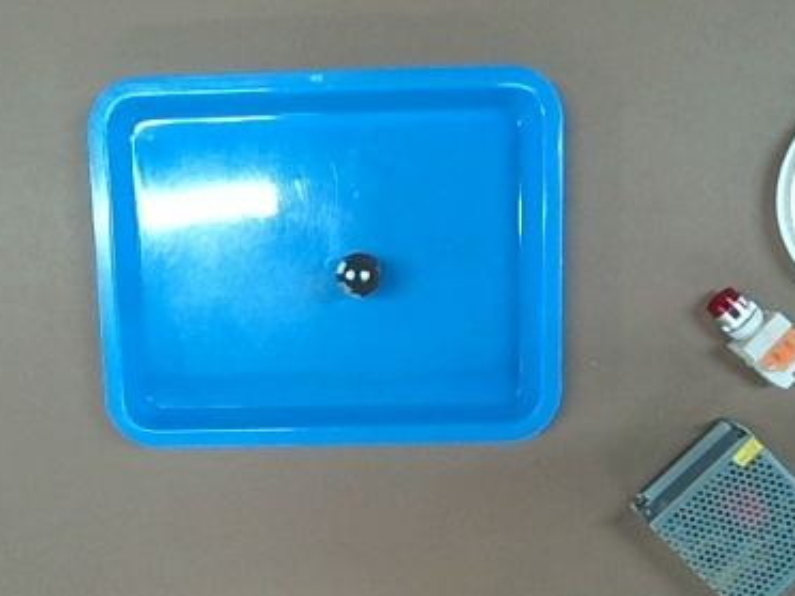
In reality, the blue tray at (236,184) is 334 mm wide.
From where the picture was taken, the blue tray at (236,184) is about 613 mm away.
